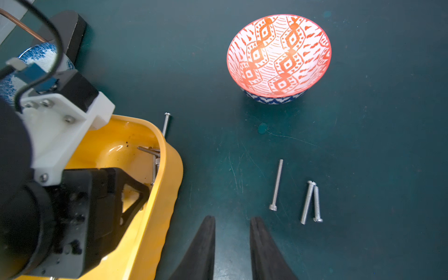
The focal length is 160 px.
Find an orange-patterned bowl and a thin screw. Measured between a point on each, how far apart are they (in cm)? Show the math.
Orange-patterned bowl: pixel (279, 54), depth ≈ 23.4 cm
Thin screw: pixel (273, 207), depth ≈ 17.8 cm
Offset in the image plane ≈ 19.1 cm
Depth offset = 23.4 - 17.8 = 5.6 cm
Straight-line distance = √(offset in the image plane² + depth offset²) = √(19.1² + 5.6²) = 19.9 cm
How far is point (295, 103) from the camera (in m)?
0.223
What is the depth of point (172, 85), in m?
0.277
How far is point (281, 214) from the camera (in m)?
0.177
